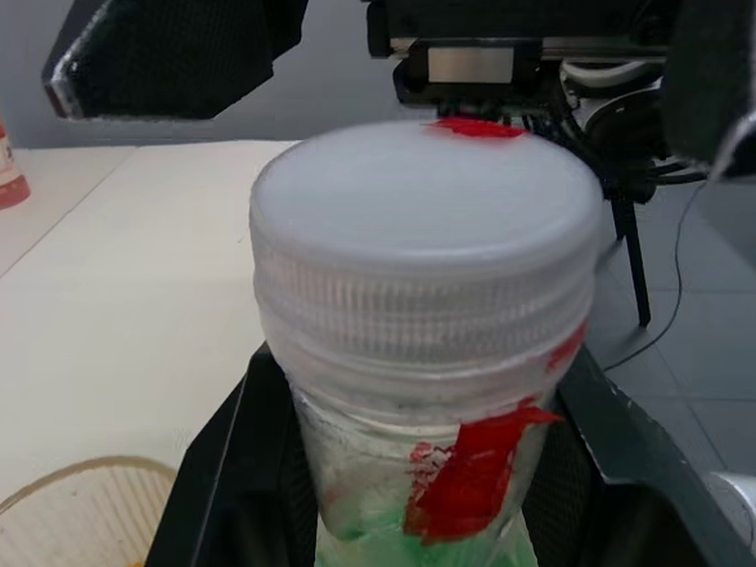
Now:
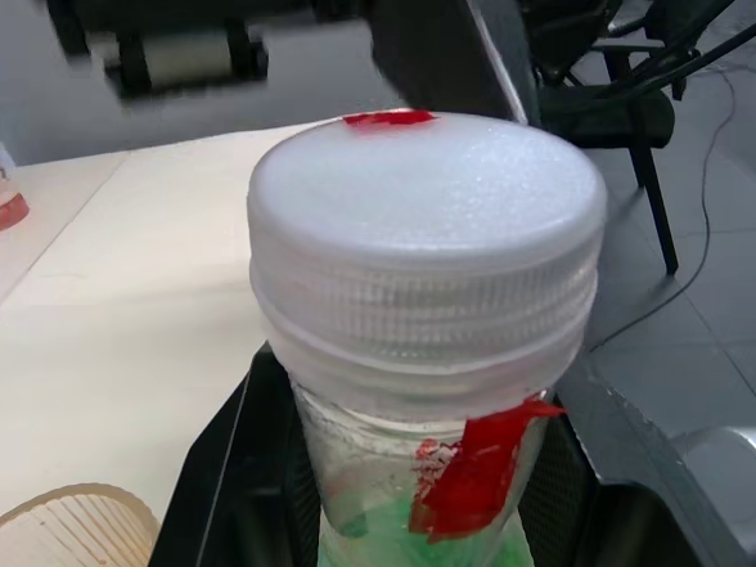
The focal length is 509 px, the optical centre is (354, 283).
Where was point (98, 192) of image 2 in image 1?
[103, 182]
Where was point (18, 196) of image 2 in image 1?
[21, 177]
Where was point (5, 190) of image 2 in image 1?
[9, 170]
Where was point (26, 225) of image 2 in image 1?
[27, 207]
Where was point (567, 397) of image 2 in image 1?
on the gripper
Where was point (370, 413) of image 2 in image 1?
moved
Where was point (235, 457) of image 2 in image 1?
on the gripper
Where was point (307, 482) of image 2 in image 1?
on the gripper
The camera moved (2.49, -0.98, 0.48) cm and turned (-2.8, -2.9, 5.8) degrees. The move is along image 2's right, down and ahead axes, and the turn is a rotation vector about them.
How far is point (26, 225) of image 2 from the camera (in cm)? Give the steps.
Same point in image 1: (27, 207)
Lens distortion: small
Without the rotation = (27, 207) rotated by (2.8, 2.9, -5.8) degrees = (53, 216)
Parallax in x = 53 - 26 = 27 px
Pixels from centre = 53 - 354 = -301 px
Depth = (focal length * move right - pixels from centre * move ahead) / parallax = (509 * 2.49 - (-301) * 0.48) / 27 = (1267.41 - (-144.48)) / 27 = 1411.89 / 27 = 52.3 cm
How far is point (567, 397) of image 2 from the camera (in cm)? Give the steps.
Same point in image 1: it moves with the camera, so can't triangulate
Depth ~ 6.3 cm
